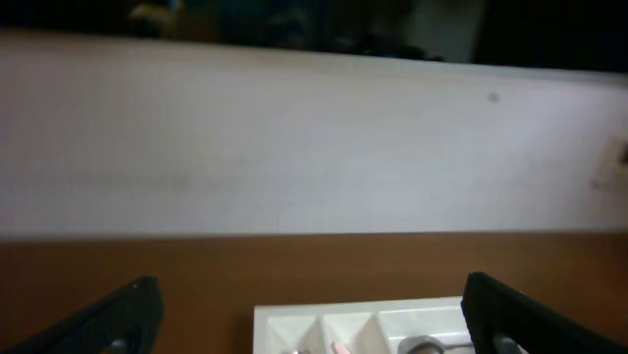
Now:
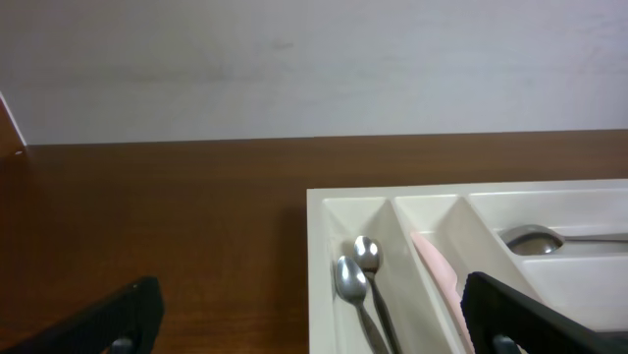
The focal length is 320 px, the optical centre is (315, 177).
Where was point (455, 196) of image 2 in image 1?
[369, 314]
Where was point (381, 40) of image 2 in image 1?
[323, 162]
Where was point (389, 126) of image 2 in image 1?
[329, 226]
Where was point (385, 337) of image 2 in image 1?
out of view
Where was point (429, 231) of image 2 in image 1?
[350, 341]
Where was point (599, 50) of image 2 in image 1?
[485, 176]
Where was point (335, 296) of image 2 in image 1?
out of view
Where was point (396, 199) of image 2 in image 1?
[325, 316]
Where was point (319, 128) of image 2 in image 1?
[269, 226]
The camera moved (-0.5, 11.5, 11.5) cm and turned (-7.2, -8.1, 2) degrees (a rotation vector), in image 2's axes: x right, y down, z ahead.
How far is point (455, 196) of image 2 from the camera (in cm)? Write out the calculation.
Match in image 1: (369, 314)
Lens distortion: small
Without the rotation = (369, 314) rotated by (7.2, 8.1, -2) degrees = (418, 270)
Shift in y = 270 − 196 = 74 px
Pixels from centre = 270 − 177 = 93 px
Depth = (focal length × move down − pixels from centre × move ahead) / shift = (320 × 11.5 − 93 × 11.5) / 74 = (3680 − 1069.5) / 74 = 2610.5 / 74 = 35.3 cm
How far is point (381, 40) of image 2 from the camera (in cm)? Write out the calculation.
Match in image 1: (323, 162)
Lens distortion: small
Without the rotation = (323, 162) rotated by (7.2, 8.1, -2) degrees = (368, 120)
Shift in y = 120 − 40 = 80 px
Pixels from centre = 120 − 177 = -57 px
Depth = (focal length × move down − pixels from centre × move ahead) / shift = (320 × 11.5 − (-57) × 11.5) / 80 = (3680 − (-655.5)) / 80 = 4335.5 / 80 = 54.2 cm
